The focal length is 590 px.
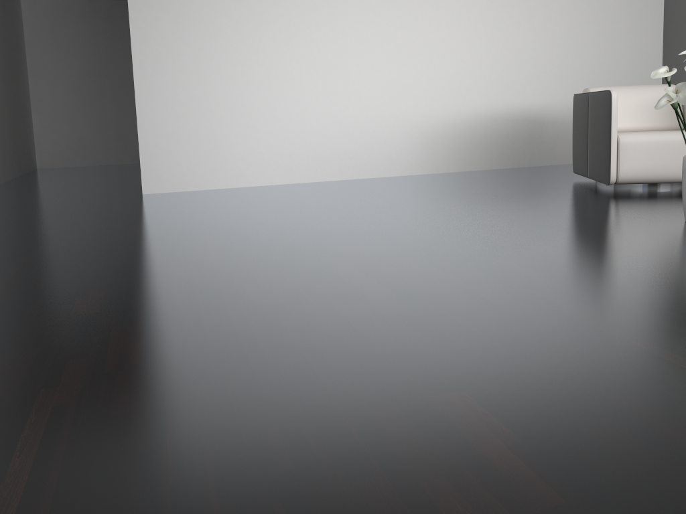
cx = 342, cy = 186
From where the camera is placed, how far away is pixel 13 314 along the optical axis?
1.76m

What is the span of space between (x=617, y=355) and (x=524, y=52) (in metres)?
4.73

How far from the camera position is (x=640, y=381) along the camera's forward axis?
1189mm

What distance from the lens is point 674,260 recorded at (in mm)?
2096

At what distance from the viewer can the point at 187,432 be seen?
3.46 ft

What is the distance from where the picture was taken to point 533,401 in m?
1.12

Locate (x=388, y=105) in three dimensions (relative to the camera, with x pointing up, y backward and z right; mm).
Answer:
(719, -5240, 408)

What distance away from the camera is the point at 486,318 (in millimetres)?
1583

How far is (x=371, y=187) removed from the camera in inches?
179

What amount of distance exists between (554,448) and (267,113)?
419cm

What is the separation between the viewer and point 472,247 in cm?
241

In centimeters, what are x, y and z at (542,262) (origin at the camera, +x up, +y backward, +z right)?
(-28, -214, 72)

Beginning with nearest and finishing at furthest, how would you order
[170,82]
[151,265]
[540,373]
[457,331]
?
1. [540,373]
2. [457,331]
3. [151,265]
4. [170,82]

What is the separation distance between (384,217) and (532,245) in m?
0.98

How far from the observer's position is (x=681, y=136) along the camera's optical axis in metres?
3.69

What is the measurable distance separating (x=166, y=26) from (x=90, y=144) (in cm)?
424

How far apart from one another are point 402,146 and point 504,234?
2.74 m

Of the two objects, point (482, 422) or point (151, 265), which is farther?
point (151, 265)

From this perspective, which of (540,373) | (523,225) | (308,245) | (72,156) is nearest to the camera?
(540,373)

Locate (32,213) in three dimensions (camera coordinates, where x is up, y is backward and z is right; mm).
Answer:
(-179, -3834, -2018)

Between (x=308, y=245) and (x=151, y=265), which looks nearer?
(x=151, y=265)

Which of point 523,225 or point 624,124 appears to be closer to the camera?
point 523,225

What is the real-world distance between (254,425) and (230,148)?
3.92 m
